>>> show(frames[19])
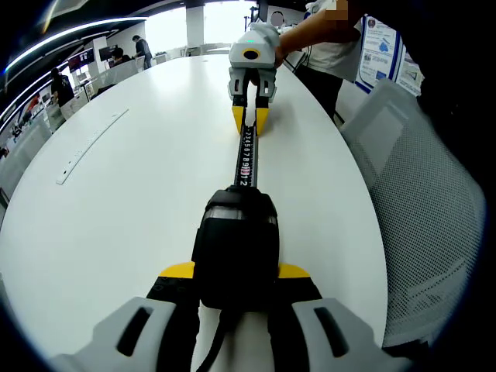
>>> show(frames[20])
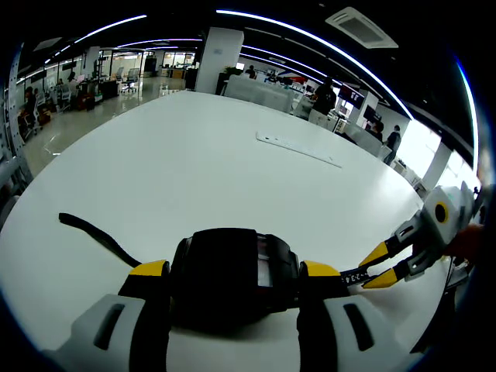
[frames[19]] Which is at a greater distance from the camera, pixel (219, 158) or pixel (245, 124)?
pixel (245, 124)
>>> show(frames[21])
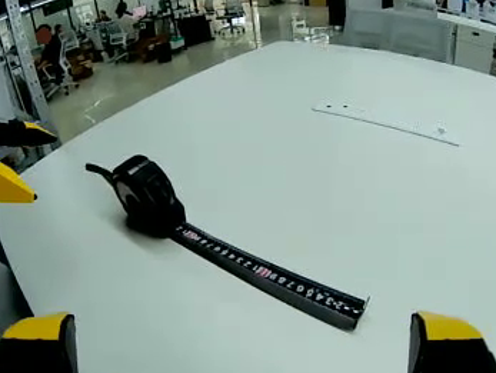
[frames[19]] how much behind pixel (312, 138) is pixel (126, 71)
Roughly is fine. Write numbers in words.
seventy-eight centimetres
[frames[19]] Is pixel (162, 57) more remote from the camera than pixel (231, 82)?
yep
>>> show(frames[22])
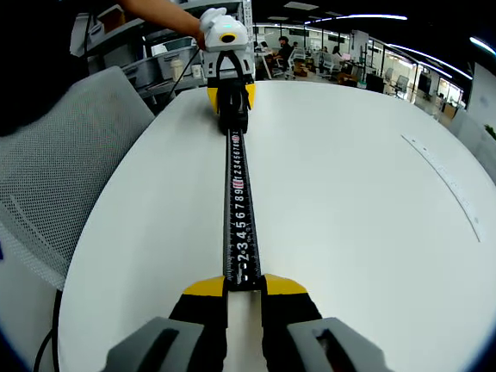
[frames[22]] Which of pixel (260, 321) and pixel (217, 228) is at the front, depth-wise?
pixel (260, 321)
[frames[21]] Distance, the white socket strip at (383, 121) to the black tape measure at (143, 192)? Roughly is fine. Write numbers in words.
forty-three centimetres
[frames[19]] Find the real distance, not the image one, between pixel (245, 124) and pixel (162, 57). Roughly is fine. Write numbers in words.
five hundred fifty-six centimetres
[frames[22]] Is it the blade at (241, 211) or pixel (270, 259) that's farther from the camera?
the blade at (241, 211)
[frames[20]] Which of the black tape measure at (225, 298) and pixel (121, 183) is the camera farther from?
pixel (121, 183)
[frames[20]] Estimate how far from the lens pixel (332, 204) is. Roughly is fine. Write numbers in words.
twenty-eight centimetres
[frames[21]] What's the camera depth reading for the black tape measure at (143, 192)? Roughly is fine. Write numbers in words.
thirty-two centimetres
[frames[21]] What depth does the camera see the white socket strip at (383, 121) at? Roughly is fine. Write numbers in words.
fifty-one centimetres
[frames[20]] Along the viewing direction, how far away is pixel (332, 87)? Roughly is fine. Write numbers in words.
two hundred eight centimetres
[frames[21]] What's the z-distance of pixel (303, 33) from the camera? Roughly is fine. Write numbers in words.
four hundred fifty-two centimetres
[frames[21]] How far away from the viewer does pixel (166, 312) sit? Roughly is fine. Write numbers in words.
twenty-seven centimetres
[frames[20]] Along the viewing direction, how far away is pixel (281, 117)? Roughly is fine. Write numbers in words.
seventy-seven centimetres
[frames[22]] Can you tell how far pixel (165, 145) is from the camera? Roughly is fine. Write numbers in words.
twenty-eight centimetres
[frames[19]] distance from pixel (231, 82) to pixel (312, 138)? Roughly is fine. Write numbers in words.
eighteen centimetres
